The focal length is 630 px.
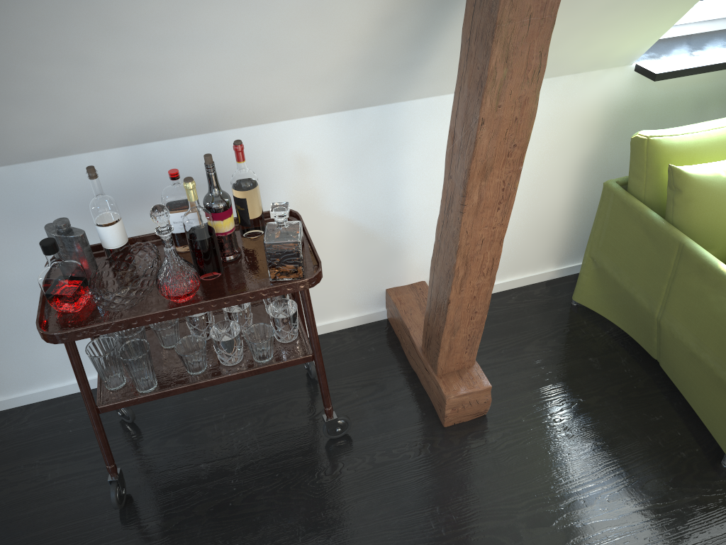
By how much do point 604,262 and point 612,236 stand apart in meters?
0.13

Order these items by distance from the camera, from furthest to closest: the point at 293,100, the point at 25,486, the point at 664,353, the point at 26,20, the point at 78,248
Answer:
the point at 664,353, the point at 25,486, the point at 293,100, the point at 78,248, the point at 26,20

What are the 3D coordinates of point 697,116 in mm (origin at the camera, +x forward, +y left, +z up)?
(2563, -1366, 634)

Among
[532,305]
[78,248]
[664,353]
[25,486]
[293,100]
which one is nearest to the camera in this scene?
[78,248]

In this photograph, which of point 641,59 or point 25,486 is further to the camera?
point 641,59

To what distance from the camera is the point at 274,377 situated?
2.44 metres

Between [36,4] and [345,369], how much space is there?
5.30 feet

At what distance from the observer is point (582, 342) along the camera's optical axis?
99.4 inches

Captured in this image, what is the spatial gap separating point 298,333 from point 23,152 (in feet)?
3.18

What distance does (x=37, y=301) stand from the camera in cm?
215

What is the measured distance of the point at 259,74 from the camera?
173 centimetres

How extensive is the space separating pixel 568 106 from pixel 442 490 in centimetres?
145

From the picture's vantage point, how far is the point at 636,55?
7.38 ft

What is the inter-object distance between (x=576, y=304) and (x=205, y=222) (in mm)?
1708

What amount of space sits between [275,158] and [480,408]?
112 centimetres

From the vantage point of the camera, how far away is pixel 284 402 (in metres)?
2.34

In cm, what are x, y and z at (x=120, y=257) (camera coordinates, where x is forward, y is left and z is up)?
(177, 68, 4)

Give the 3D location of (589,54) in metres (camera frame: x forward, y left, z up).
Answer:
(2.14, -0.77, 0.74)

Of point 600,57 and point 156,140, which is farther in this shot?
point 600,57

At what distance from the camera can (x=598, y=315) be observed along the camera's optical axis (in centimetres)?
265

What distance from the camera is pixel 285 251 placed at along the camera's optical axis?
170 centimetres

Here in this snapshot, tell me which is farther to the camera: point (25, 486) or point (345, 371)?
point (345, 371)

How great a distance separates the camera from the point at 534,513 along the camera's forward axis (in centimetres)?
194
